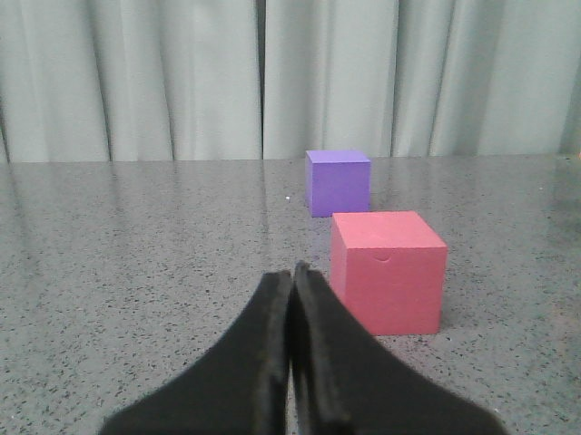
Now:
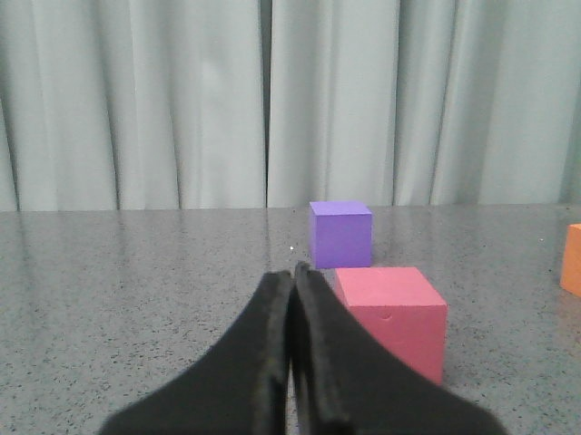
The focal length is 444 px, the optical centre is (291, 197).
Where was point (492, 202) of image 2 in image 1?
[492, 153]
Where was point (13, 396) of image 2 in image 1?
[6, 339]
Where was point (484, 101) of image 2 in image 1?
[488, 46]
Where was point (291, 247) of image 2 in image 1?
[288, 197]
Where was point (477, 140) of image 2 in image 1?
[479, 89]
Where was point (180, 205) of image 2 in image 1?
[173, 156]
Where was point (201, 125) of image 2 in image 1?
[194, 72]
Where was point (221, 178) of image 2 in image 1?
[215, 128]
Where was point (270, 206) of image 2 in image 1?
[267, 157]
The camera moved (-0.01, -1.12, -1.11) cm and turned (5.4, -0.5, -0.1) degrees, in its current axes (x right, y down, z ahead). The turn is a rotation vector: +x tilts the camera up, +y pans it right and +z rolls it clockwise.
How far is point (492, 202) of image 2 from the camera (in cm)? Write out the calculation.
In image 1: (492, 153)
Lens distortion: small
Corrected for the turn = (492, 153) rotated by (-5.4, 0.5, 0.1) degrees = (496, 195)
Shift in y = 195 - 202 = -7 px, too small to triangulate
Depth ≈ 76.4 cm
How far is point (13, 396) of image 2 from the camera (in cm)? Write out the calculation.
In image 1: (6, 339)
Lens distortion: small
Corrected for the turn = (6, 339) rotated by (-5.4, 0.5, 0.1) degrees = (1, 385)
Shift in x = 1 - 13 = -12 px
Pixels from centre = 1 - 291 = -290 px
Depth = (focal length · move right - pixels from centre · move ahead) / shift = (444 · (-0.01) - (-290) · (-1.11)) / (-12) = (-4.44 - 321.9) / (-12) = -326.34 / (-12) = 27.2 cm
